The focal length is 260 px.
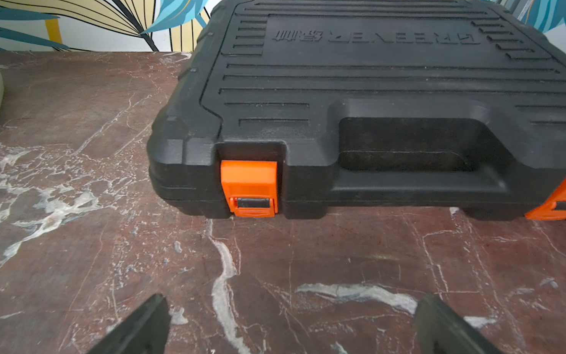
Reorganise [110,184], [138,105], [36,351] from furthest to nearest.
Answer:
[138,105] → [110,184] → [36,351]

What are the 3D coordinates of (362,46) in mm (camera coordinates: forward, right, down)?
(237, 77, -117)

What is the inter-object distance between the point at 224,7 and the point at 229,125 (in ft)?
0.66

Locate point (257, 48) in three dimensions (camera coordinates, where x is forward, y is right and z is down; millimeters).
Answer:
(234, -23, -112)

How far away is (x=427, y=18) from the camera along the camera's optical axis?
0.28m

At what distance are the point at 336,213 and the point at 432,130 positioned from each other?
0.317 ft

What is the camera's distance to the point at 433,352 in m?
0.09

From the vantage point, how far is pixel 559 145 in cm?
15.8

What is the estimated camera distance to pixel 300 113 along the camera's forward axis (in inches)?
6.94

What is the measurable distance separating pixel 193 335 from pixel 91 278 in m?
0.09

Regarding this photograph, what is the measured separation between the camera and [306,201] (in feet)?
0.59

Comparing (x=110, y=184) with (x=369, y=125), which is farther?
(x=110, y=184)

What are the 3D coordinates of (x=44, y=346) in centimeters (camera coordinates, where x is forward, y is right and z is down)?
(16.9, -14.5, 9.6)

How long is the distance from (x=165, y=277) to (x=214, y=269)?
0.113 ft

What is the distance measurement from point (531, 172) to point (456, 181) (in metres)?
0.04

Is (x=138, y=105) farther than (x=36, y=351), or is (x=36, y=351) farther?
(x=138, y=105)

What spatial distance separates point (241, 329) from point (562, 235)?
10.26 inches

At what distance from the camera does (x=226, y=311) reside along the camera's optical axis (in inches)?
7.02

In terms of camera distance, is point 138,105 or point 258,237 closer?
point 258,237

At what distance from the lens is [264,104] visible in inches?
7.21

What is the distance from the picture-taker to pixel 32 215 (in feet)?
0.73

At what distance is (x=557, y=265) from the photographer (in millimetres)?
191

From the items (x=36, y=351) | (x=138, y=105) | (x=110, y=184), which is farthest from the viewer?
(x=138, y=105)
